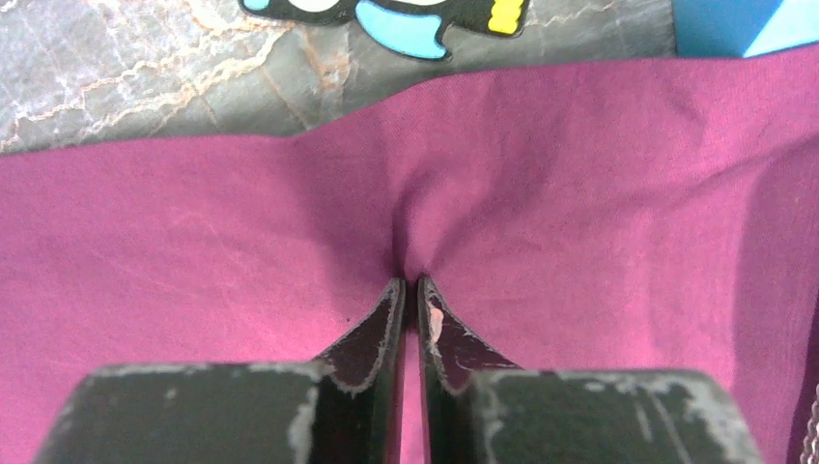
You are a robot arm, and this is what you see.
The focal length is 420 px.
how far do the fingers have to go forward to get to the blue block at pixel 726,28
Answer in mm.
26 millimetres
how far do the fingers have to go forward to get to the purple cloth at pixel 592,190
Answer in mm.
14 millimetres
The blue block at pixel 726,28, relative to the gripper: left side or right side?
right
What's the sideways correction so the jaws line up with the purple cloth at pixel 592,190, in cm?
right: 6 centimetres
